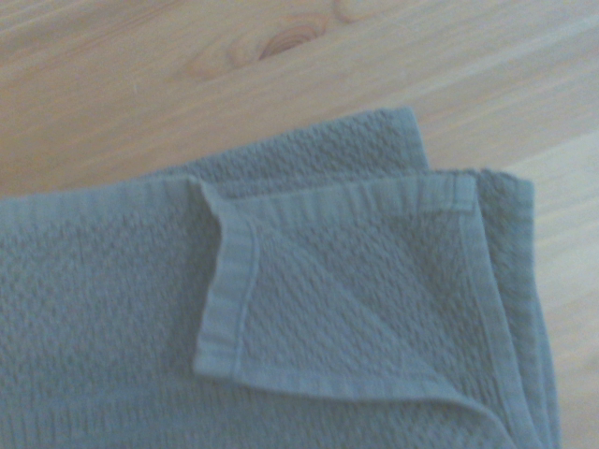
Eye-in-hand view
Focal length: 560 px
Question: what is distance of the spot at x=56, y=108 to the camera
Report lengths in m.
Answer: About 0.267 m.

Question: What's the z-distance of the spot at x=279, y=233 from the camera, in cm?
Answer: About 24.2 cm.

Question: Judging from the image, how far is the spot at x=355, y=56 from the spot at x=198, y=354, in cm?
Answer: About 15.4 cm.

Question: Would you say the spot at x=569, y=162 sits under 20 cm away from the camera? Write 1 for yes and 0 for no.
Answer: 0

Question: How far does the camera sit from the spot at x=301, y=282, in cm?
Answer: About 23.6 cm.

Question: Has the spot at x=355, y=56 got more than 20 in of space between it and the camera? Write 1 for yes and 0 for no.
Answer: 0

